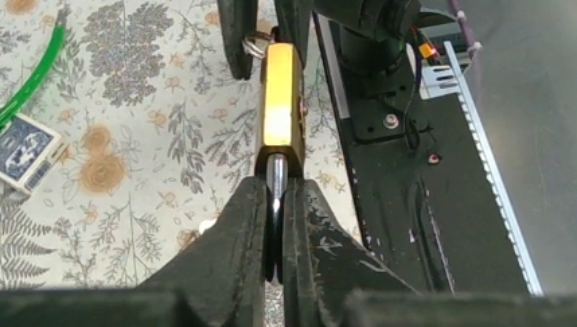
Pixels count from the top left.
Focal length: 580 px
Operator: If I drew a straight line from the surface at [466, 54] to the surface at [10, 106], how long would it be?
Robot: 471 mm
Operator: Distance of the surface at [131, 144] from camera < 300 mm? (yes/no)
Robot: no
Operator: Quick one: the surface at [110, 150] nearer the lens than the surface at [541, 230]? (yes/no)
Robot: no
